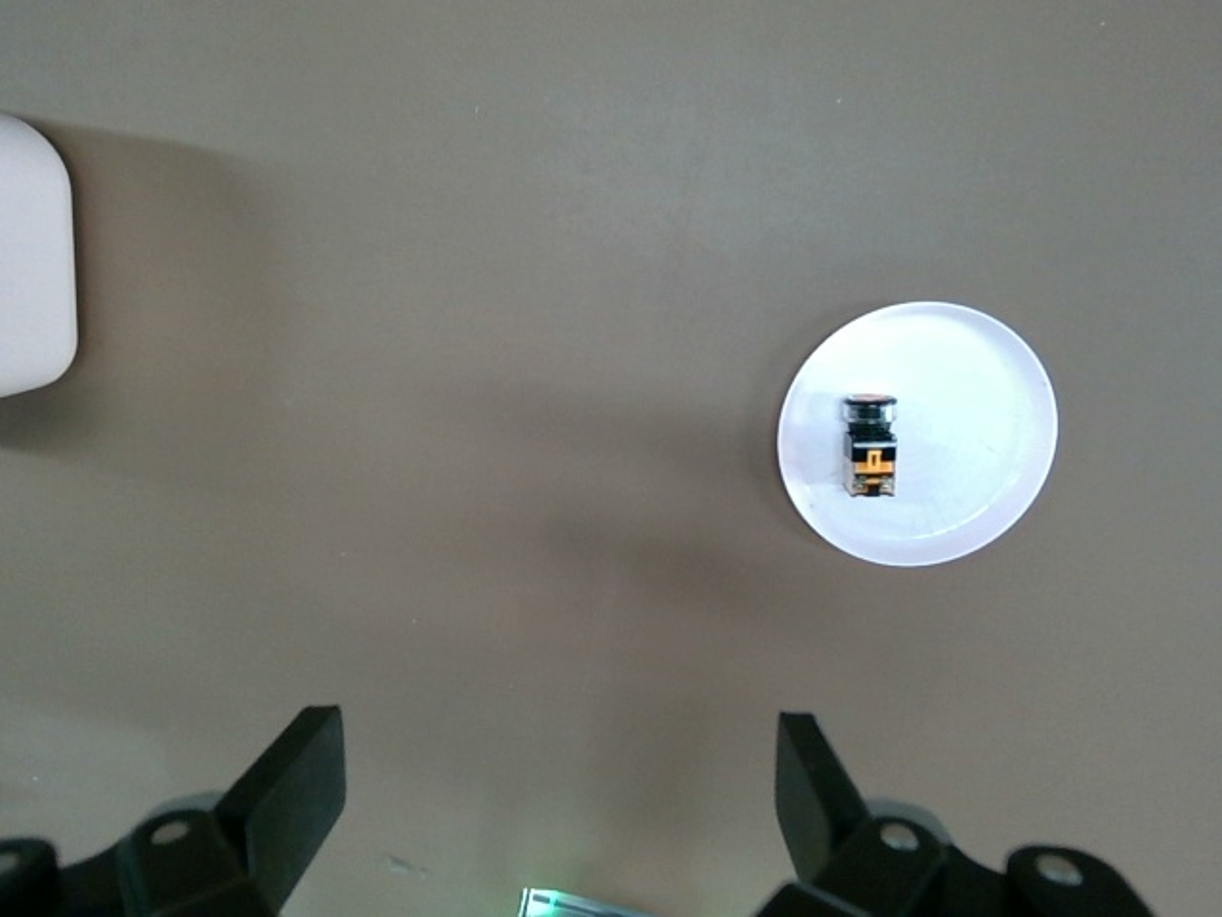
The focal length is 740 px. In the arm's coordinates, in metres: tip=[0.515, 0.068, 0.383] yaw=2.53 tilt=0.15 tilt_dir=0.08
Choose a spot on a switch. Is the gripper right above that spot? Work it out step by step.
Switch: pixel (873, 442)
Spot straight below the gripper: (658, 429)
Gap right in the picture ~ 0.144 m
Gap up in the picture ~ 0.000 m
Picture right, in the arm's axes = (cos(yaw), sin(yaw)) = (cos(2.53), sin(2.53)) = (-0.819, 0.574)
Picture up, in the arm's axes = (-sin(yaw), cos(yaw)) = (-0.574, -0.819)
Move = gap right * picture right + gap up * picture up = 0.144 * (-0.819, 0.574) + 0.000 * (-0.574, -0.819) = (-0.118, 0.083) m
Goal = tip + move = (0.515, 0.068) + (-0.118, 0.083) = (0.397, 0.151) m
Length of the move = sqrt((-0.118)**2 + 0.083**2) = 0.144 m
Lined up (within 0.02 m)? 0.144 >= 0.02, so no
